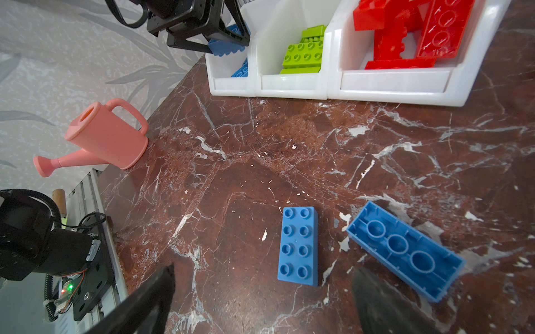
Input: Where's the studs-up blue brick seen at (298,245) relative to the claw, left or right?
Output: right
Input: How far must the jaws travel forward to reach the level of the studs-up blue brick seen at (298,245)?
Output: roughly 6.3 cm
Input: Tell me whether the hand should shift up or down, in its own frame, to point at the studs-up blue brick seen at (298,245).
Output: down
